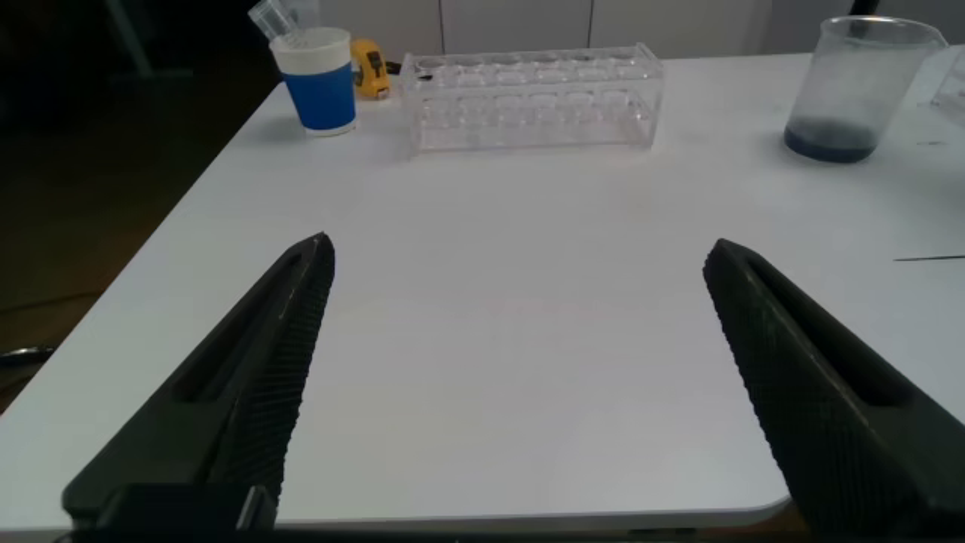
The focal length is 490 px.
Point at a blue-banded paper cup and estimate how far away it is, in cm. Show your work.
Position in the image: (312, 58)
Edges: (308, 29), (317, 135)
Size in the image = sqrt((317 - 308)**2 + (135 - 29)**2) = 106 px
Actual size ~ 10.6 cm
Depth = focal length * actual size / size in the image = 490 * 10.6 / 106 = 49.0 cm
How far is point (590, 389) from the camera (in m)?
0.259
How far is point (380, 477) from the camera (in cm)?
22.8
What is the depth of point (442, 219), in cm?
38.7
